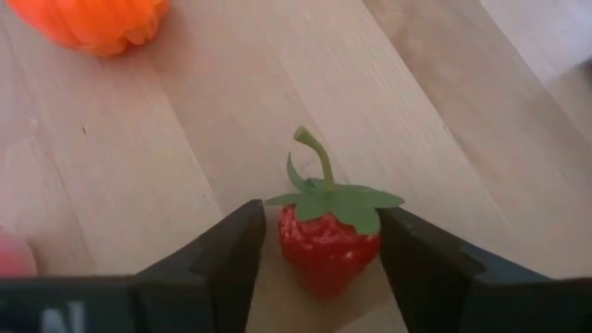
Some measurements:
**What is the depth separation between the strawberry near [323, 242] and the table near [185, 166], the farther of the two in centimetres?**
3cm

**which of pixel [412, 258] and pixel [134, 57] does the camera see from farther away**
Pixel [134, 57]

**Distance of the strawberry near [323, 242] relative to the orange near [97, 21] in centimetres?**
10cm

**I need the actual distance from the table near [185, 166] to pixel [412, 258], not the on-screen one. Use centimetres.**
8cm

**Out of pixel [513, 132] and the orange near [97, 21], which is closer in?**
The orange near [97, 21]

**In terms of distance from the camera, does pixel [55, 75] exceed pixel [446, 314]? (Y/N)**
Y

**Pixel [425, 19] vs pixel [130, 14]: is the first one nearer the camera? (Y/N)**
N

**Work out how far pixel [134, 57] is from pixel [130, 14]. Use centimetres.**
3cm

